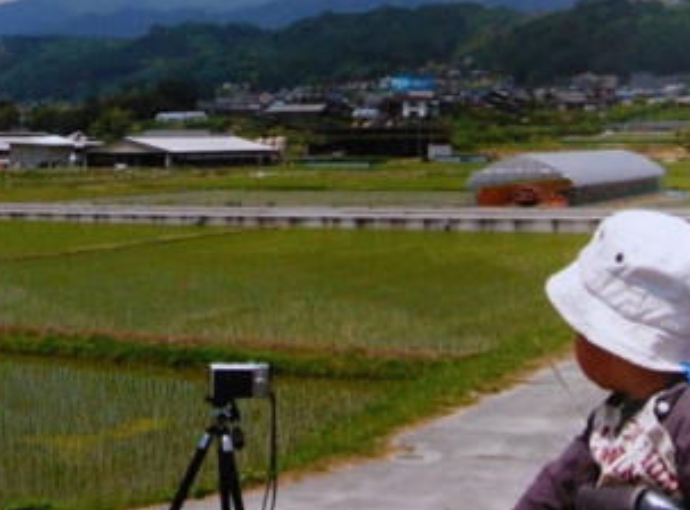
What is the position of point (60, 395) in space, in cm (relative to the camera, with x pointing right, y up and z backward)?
(-213, -104, -915)

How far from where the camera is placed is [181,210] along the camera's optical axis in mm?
19182

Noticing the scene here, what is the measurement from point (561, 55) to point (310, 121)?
6.67 ft

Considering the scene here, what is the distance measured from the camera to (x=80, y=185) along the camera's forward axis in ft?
35.6

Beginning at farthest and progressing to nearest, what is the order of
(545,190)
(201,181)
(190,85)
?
1. (545,190)
2. (201,181)
3. (190,85)

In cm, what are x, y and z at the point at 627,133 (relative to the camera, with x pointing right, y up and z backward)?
(194, 84, -833)

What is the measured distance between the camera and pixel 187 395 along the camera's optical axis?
30.0ft

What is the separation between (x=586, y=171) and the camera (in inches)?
483

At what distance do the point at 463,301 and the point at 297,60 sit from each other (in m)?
4.47

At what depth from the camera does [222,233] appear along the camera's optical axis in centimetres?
2168

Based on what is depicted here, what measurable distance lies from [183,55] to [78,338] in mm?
3023

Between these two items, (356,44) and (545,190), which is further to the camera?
(545,190)

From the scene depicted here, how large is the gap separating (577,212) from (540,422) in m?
8.06

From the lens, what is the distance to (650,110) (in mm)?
8072

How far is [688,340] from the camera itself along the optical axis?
84.2 inches

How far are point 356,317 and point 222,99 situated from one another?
4060 mm

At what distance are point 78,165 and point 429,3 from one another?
4.90 metres

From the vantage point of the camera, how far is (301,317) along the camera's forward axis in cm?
1217

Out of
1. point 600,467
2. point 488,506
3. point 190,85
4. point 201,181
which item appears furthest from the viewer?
point 201,181

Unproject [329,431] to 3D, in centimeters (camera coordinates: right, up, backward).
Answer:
(-10, -106, -742)

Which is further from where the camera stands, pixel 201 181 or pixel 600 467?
pixel 201 181

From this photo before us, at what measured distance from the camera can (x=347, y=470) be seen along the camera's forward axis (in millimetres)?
6108

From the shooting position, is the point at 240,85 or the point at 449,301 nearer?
the point at 240,85
